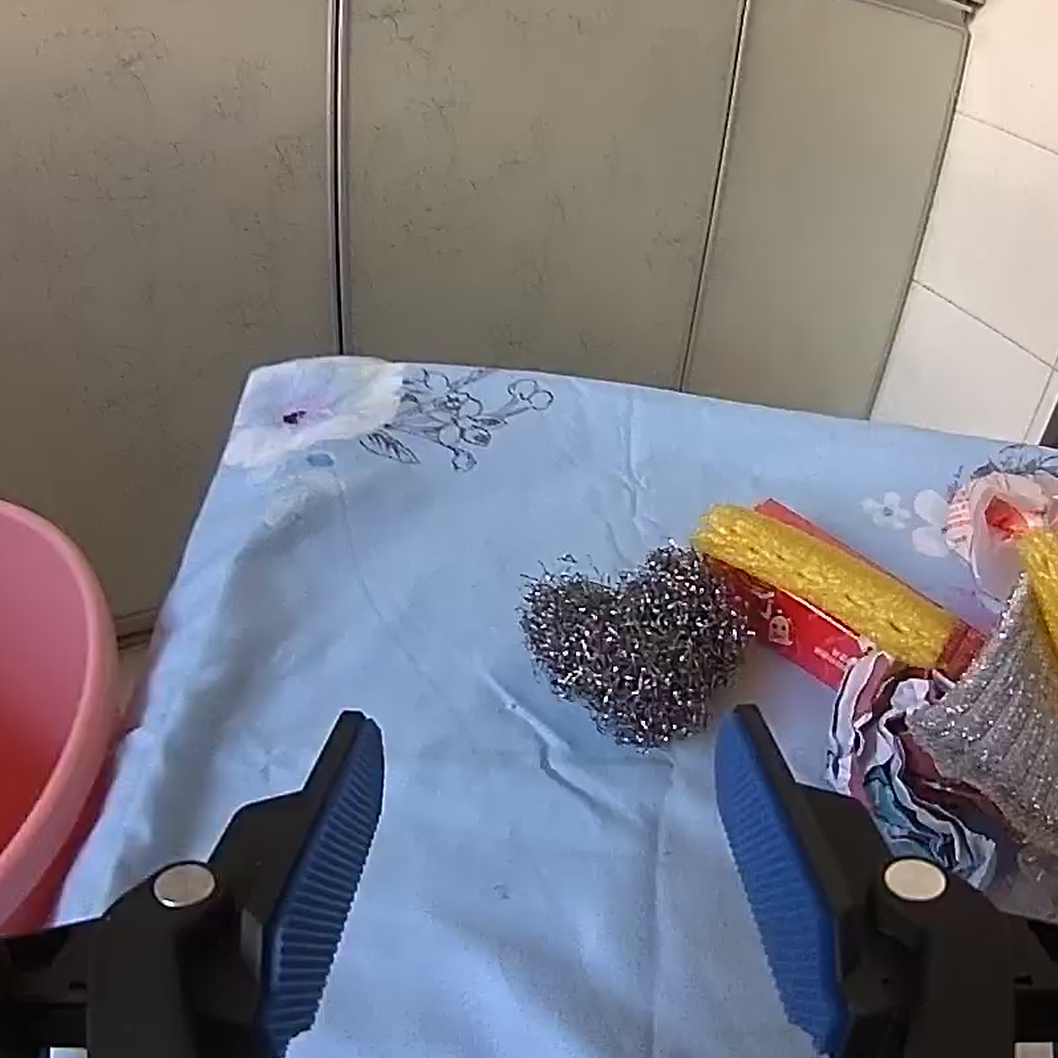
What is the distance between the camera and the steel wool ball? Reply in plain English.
Roughly 218 mm.
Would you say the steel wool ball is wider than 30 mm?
yep
